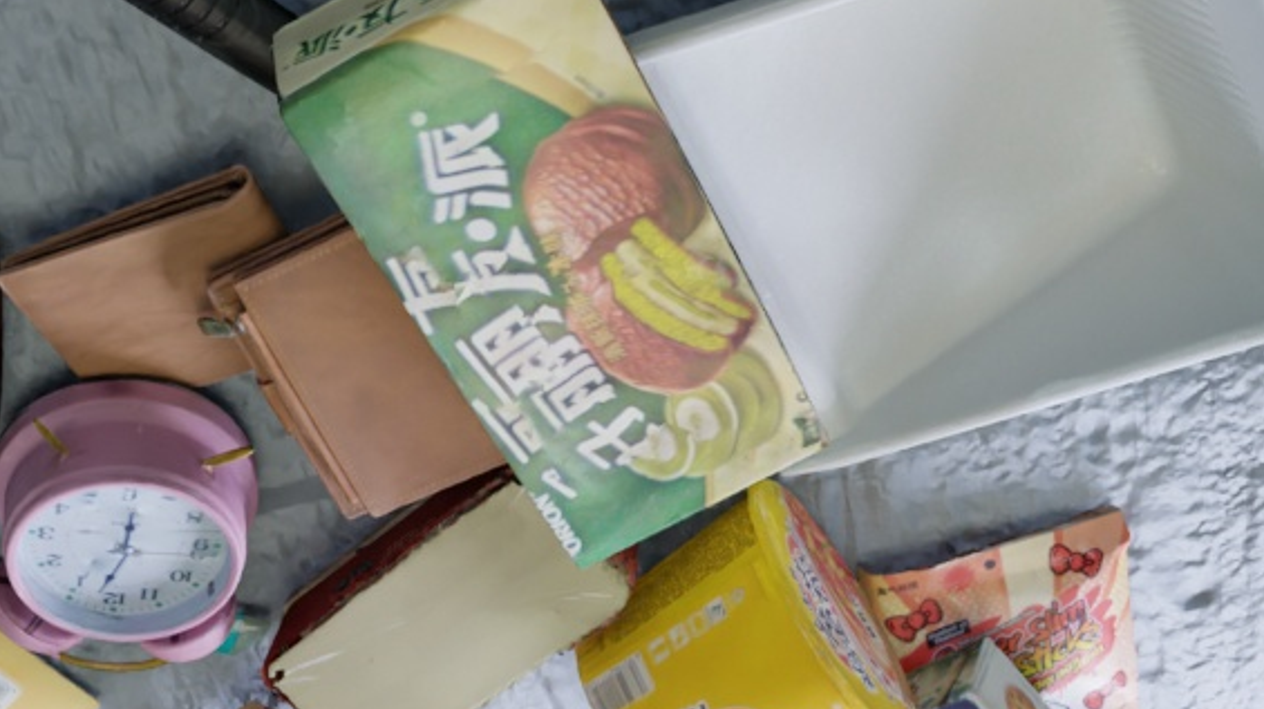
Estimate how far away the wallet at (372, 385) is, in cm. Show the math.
Edge pixels: (264, 246), (430, 497)
Real size ≈ 12.2 cm
Apparent size = √((430 - 264)² + (497 - 246)²) = 301 px
Focal length ≈ 2050 px
Distance = focal length · real size / apparent size = 2050 · 12.2 / 301 = 83.1 cm
